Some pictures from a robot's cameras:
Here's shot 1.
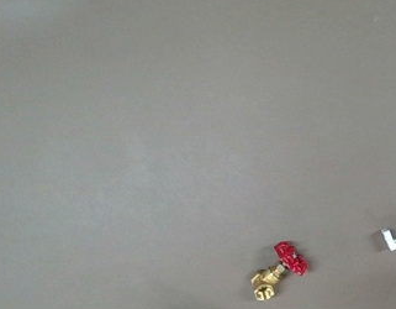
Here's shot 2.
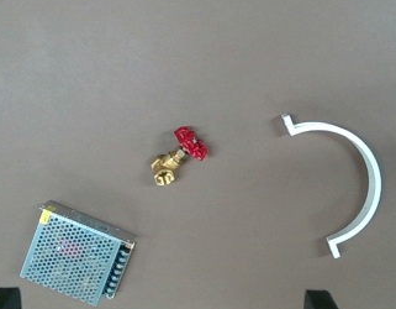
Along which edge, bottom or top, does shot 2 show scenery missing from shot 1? bottom
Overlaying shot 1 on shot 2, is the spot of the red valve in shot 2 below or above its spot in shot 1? above
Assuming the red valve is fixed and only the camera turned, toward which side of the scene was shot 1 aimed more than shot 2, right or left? left
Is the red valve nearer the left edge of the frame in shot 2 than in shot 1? yes
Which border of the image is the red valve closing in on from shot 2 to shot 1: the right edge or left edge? right edge
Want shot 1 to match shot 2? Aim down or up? down
